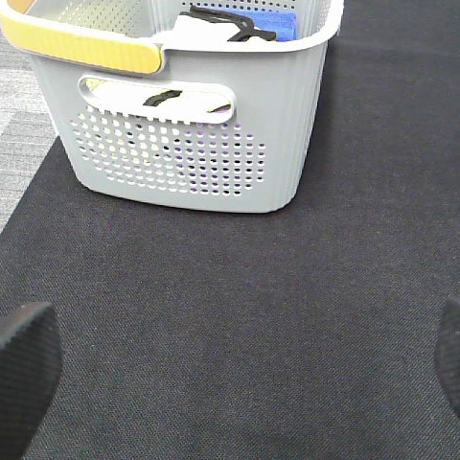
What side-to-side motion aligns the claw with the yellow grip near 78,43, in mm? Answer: left: 112 mm
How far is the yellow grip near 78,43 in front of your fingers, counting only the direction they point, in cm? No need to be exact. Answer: about 24 cm
